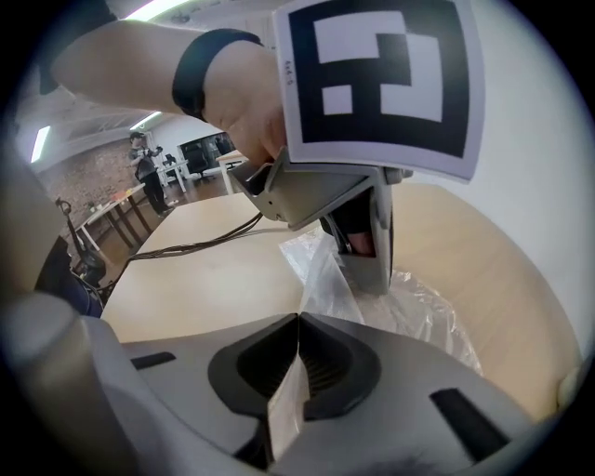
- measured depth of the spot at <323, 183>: 72 millimetres
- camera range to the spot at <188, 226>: 265 millimetres
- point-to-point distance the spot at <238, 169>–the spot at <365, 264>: 147 millimetres
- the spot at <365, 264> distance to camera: 108 millimetres
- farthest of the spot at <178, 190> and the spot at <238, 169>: The spot at <178, 190>
